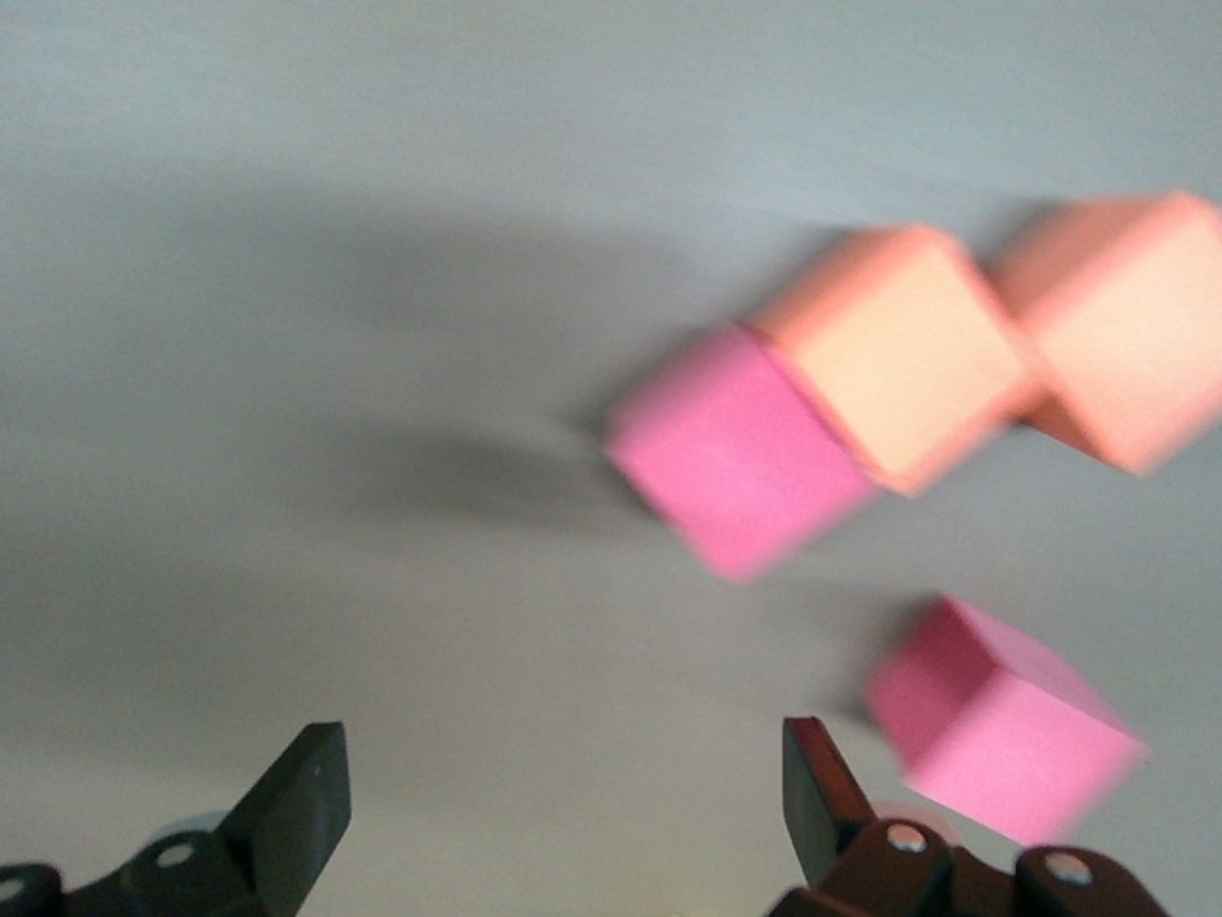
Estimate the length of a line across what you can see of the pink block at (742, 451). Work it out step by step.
True span ≈ 5.9 cm
Edge pixels: (662, 516), (805, 402)
Span in pixels = √((805 - 662)² + (516 - 402)²) = 183 px
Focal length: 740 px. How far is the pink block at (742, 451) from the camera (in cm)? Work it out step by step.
Distance = focal length × true span / span in pixels = 740 × 5.9 / 183 = 23.9 cm
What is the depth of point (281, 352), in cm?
29.1
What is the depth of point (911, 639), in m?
0.321
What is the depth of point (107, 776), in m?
0.358
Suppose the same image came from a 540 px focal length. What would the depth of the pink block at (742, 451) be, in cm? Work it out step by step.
Distance = focal length × true span / span in pixels = 540 × 5.9 / 183 = 17.4 cm
